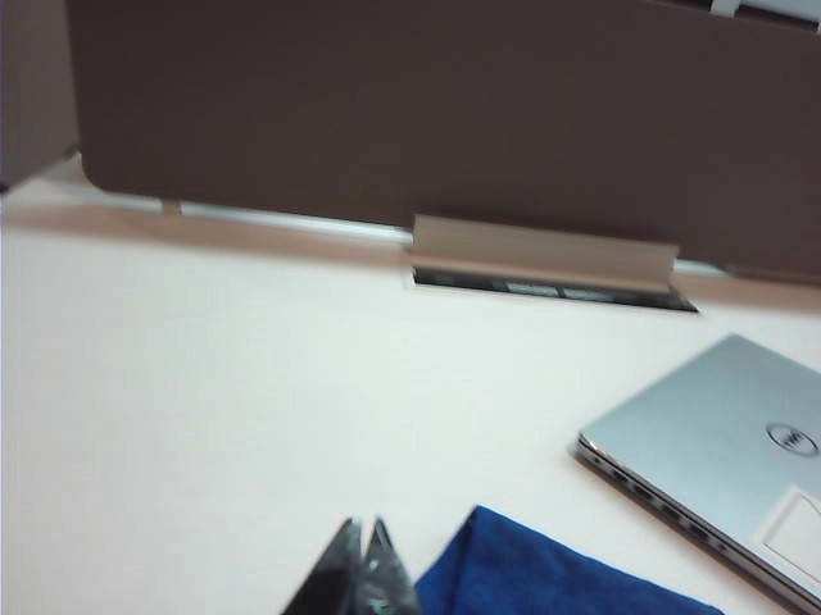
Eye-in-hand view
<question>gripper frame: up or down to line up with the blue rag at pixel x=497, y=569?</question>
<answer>Down.</answer>
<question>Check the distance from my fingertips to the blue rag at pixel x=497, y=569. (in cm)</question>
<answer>27.6 cm.</answer>
